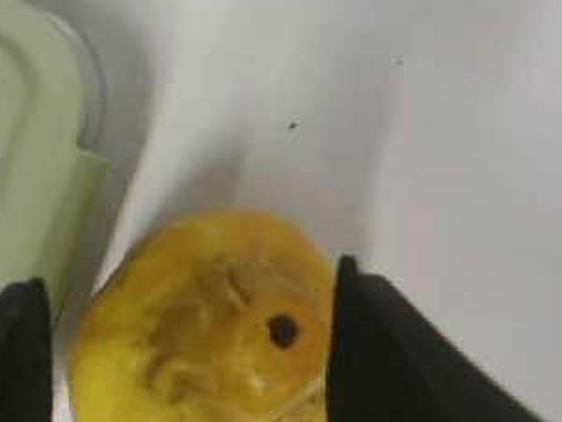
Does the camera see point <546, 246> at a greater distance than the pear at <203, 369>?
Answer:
yes
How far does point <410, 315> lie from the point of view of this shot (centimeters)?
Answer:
10.8 cm
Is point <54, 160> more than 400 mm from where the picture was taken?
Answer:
no
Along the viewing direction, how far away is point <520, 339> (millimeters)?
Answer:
256 mm
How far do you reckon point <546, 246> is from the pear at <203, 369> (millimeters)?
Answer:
118 mm
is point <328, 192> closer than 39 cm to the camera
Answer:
yes
